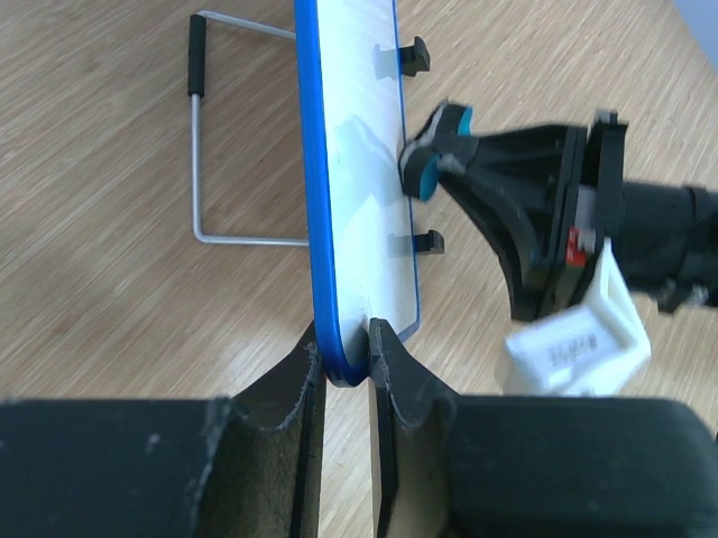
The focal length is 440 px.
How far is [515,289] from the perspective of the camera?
229 mm

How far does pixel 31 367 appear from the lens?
0.746 ft

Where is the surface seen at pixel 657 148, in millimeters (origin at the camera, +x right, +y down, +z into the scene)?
(341, -141, 499)

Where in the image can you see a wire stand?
(195, 147)

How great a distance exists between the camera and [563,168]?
0.219 m

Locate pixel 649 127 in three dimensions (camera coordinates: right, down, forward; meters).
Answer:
(0.329, -0.164, 0.496)

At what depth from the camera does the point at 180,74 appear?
0.279 meters

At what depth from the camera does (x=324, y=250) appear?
0.118 m

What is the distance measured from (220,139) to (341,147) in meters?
0.179

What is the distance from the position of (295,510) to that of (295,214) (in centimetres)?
24.8

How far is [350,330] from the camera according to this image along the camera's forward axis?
12.7 cm

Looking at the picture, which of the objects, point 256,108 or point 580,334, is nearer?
point 580,334

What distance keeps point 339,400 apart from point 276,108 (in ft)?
0.674

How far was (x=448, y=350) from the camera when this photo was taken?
1.119 feet

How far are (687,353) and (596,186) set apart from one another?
389mm

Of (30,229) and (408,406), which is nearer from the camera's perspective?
(408,406)

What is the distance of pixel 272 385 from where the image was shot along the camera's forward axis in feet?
0.287

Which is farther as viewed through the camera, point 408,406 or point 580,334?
point 580,334
